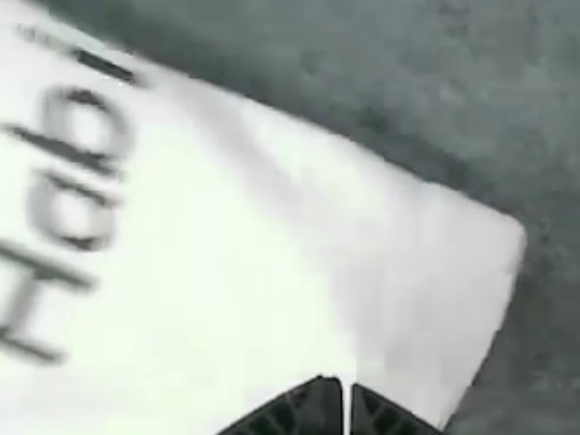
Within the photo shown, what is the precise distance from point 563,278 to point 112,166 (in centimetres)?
8.7

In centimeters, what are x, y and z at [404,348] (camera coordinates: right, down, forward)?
(2.2, 2.6, 15.2)

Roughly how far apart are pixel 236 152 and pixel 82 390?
0.184 feet

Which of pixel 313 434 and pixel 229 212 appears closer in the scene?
pixel 313 434

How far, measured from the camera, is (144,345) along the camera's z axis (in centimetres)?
15.6

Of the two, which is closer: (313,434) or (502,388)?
(313,434)

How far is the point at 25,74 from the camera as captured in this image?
0.145 meters

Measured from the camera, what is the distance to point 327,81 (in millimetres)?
143

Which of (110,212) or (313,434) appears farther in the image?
(110,212)

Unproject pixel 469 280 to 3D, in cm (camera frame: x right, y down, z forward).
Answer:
(3.4, 1.2, 15.0)

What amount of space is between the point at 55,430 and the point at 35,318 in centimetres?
2.3

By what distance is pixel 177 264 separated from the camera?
0.500ft

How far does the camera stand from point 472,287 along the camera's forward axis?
0.150m

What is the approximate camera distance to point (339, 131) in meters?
0.145

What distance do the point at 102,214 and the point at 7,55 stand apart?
31 mm

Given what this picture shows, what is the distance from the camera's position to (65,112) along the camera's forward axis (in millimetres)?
147

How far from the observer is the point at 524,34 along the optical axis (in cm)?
14.0

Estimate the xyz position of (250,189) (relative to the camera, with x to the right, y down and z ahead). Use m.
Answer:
(-0.007, -0.005, 0.149)

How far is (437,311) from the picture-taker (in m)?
0.151

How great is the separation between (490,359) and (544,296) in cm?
1.7

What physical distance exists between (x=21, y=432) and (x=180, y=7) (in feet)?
0.287
